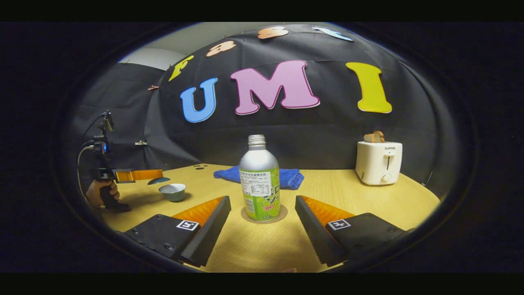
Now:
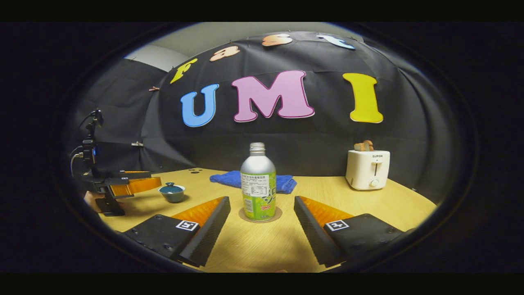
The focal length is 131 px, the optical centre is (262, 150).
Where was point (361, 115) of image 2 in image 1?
[369, 105]
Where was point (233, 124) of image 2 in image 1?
[235, 117]
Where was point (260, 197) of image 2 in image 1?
[262, 196]
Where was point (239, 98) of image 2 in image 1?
[239, 91]
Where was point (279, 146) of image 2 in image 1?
[284, 138]
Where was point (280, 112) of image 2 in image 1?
[283, 103]
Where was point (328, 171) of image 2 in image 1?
[338, 164]
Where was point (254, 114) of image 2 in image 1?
[256, 106]
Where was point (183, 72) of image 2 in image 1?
[180, 69]
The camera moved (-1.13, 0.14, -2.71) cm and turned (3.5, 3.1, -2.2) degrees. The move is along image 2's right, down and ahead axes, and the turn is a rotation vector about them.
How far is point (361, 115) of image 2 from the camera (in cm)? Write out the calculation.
Match in image 1: (369, 105)
Lens distortion: too large to triangulate
Depth by eye ~ 41.0 cm
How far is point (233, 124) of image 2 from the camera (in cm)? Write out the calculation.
Match in image 1: (235, 117)
Lens distortion: too large to triangulate
Depth by eye ~ 62.1 cm
